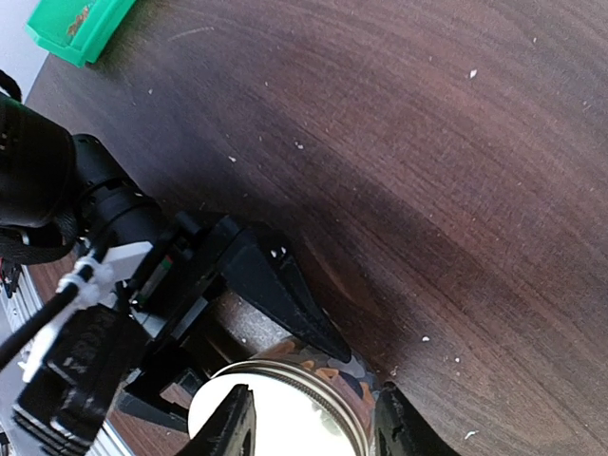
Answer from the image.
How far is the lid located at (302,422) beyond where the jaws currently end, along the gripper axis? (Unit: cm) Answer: Moving straight along its axis, the tool tip reaches the level of the lid located at (302,422) after 0.6 cm.
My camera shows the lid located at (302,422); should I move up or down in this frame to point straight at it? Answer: In the gripper's camera frame, the direction toward the lid located at (302,422) is down.
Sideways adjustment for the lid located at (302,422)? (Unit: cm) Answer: The horizontal offset in the image from the tool tip to the lid located at (302,422) is 0.4 cm left.
